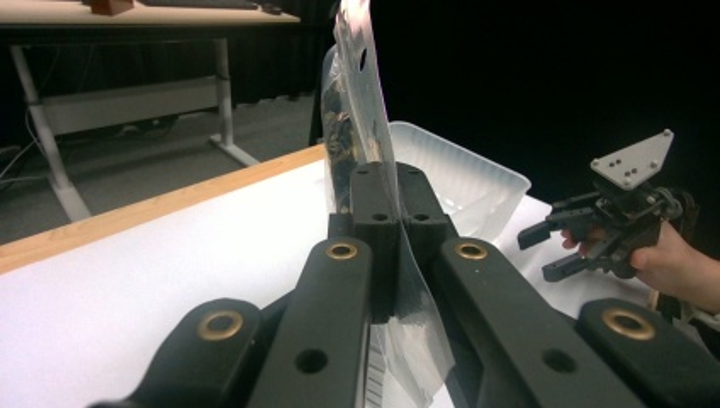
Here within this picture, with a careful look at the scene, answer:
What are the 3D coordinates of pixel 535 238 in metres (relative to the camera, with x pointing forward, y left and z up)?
(0.441, -0.211, -0.041)

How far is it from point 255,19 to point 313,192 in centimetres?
96.2

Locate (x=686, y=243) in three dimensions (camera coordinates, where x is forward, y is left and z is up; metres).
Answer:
(0.415, -0.371, -0.045)

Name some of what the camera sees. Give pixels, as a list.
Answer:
- clear film (365, 128)

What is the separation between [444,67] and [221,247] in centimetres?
77.6

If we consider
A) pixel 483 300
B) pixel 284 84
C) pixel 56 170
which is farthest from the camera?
pixel 284 84

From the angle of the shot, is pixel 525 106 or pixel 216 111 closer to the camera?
pixel 525 106

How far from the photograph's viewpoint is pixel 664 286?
1.318ft

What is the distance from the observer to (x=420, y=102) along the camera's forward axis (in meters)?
1.064

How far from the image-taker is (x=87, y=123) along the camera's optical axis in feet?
4.820

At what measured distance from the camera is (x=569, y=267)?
0.387 meters

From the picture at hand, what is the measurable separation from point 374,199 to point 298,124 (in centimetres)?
237.5

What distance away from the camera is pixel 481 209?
47.1cm

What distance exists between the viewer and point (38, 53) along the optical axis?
4.754 feet

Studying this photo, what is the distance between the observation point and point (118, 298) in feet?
1.161

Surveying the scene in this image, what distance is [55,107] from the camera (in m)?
1.361

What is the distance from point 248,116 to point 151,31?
1419 mm

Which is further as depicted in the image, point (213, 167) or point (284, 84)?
point (284, 84)
